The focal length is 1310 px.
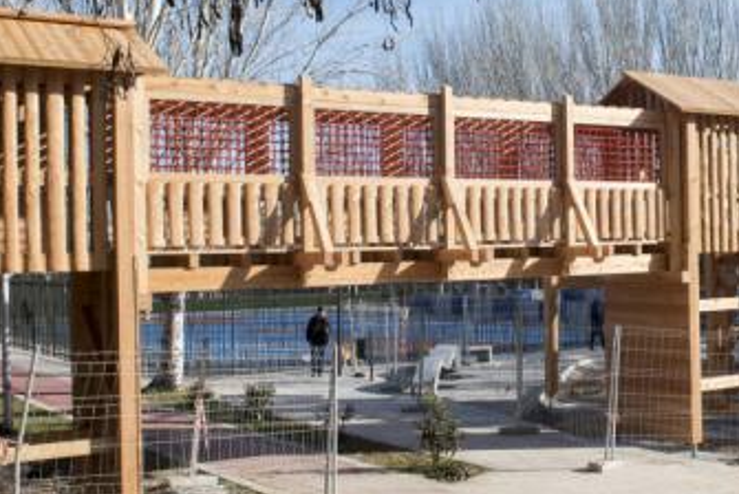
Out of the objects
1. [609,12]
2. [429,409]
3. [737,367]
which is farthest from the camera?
[609,12]

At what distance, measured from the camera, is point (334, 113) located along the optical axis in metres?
14.6

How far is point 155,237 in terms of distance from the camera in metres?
13.3

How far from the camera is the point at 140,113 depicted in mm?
13035

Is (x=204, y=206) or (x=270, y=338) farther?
(x=270, y=338)

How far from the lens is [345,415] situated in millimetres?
20983

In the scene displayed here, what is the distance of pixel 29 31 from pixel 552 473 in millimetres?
7574

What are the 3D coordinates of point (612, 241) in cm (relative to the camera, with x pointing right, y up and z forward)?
(318, 7, 1704)

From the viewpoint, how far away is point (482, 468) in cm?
1575

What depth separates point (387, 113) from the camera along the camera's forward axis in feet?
49.1

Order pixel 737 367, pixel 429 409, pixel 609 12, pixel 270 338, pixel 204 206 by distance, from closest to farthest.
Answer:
1. pixel 204 206
2. pixel 429 409
3. pixel 737 367
4. pixel 270 338
5. pixel 609 12

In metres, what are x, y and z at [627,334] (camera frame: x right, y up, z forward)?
(3.70, -1.26, 18.65)

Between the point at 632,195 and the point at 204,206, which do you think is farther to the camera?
the point at 632,195

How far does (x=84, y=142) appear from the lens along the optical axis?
12761 mm

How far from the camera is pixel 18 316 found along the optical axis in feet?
116

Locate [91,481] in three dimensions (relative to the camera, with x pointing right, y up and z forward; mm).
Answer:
(-2647, -2260, 13161)

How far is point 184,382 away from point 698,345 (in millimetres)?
11067

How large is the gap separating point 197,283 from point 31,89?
2534mm

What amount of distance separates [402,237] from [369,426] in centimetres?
561

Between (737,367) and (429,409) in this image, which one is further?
(737,367)

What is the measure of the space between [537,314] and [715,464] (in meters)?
28.5

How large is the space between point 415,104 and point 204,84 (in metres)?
2.72

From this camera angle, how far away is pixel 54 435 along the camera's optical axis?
637 inches
